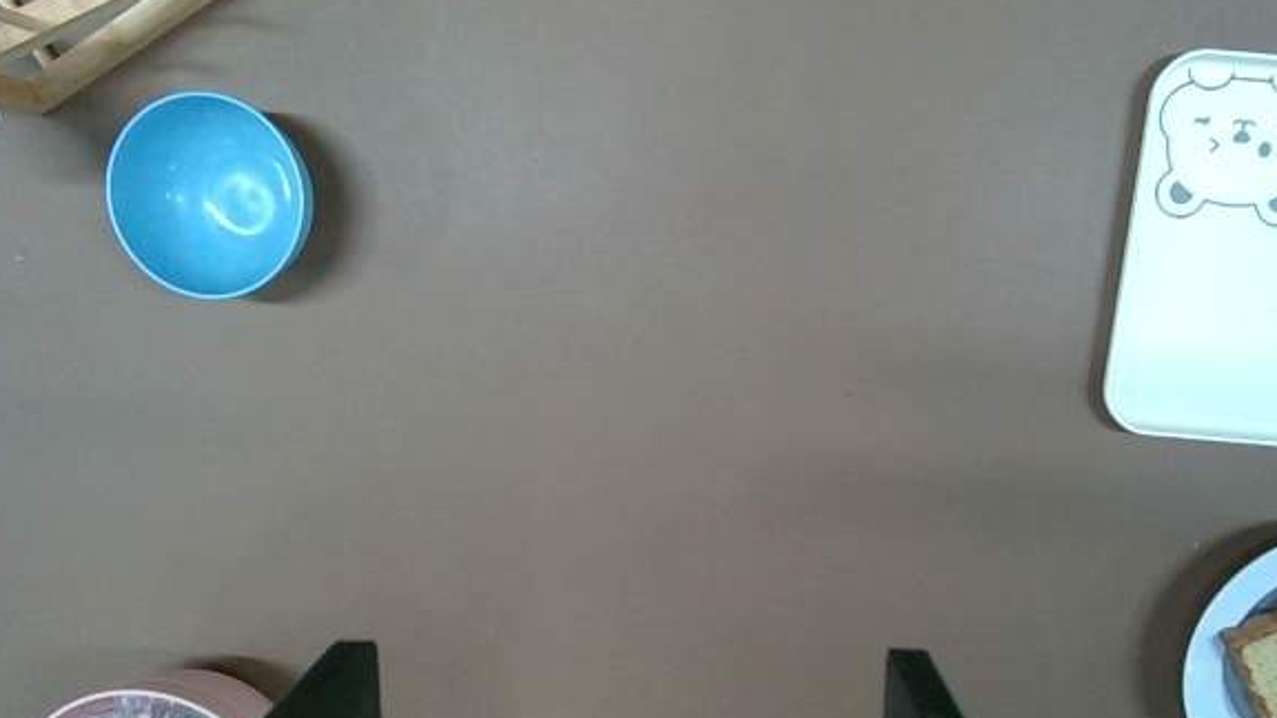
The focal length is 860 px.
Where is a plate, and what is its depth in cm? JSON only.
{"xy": [1249, 337], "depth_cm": 60.8}
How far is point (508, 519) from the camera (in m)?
0.646
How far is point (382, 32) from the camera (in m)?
0.598
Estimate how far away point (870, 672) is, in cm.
65.5
